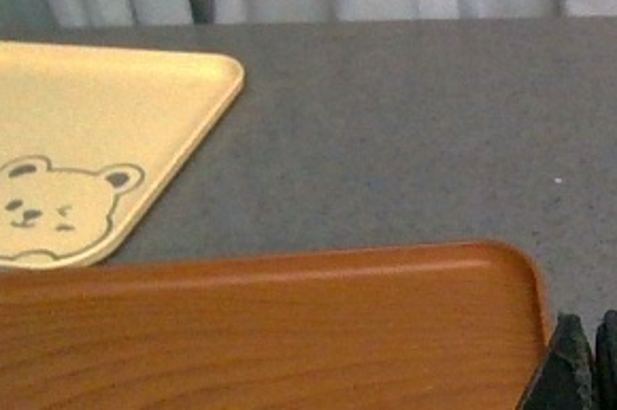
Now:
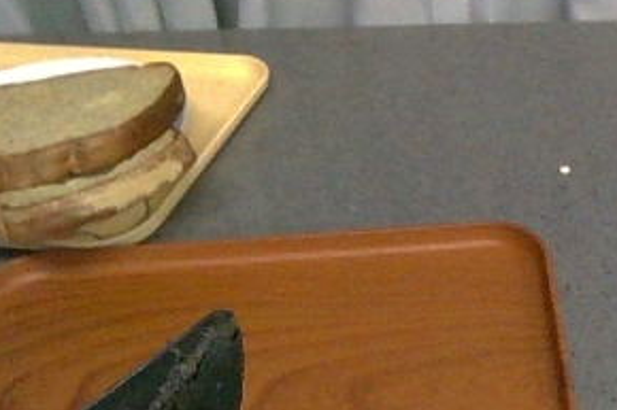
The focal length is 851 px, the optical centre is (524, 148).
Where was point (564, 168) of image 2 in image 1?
[558, 179]
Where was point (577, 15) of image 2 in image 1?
[572, 10]
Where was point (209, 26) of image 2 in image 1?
[183, 21]
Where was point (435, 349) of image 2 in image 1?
[416, 383]
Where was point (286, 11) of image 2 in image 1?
[265, 4]
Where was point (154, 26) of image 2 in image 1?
[125, 21]
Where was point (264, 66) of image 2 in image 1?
[239, 66]
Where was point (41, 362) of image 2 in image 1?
out of view
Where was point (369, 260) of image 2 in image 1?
[347, 281]
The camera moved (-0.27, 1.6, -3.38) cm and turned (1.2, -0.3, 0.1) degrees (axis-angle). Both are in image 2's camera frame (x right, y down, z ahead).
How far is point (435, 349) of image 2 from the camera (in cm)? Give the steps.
Same point in image 1: (416, 383)
Lens distortion: small
With the camera's turn undone = (416, 383) rotated by (-1.2, 0.3, -0.1) degrees = (420, 402)
Disparity in y = 402 - 349 = 53 px
Pixels from centre = 402 - 148 = 254 px
Depth = (focal length × move down - pixels from centre × move ahead) / disparity = (851 × 1.6 - 254 × (-3.38)) / 53 = (1361.6 - (-858.52)) / 53 = 2220.12 / 53 = 41.9 cm
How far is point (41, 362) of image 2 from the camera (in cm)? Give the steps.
Same point in image 1: out of view, so can't triangulate
Depth ≈ 40.9 cm
